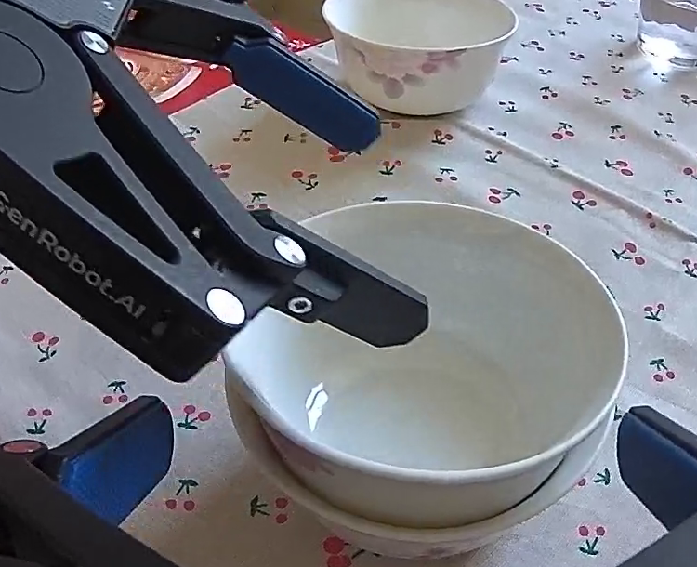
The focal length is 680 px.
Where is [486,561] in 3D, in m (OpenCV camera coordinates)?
(0.042, 0.089, 0.204)

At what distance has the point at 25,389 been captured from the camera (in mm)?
251

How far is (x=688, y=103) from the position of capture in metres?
0.403

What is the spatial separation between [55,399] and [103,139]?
0.536 ft

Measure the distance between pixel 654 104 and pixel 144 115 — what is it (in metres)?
0.367

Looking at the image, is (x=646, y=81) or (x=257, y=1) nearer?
(x=646, y=81)

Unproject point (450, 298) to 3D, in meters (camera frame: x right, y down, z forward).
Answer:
(0.030, 0.005, 0.203)

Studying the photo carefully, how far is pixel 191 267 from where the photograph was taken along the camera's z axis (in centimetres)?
11.5

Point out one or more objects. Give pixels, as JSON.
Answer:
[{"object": "nested white bowl", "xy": [421, 363]}]

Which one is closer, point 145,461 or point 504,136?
point 145,461

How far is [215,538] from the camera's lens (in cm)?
21.2

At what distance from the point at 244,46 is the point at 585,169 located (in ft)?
0.707

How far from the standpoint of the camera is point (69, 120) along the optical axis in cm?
11.5

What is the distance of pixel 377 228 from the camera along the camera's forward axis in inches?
7.83

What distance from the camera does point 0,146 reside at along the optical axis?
0.098m

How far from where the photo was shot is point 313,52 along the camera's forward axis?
0.444 metres

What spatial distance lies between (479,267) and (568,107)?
242 millimetres
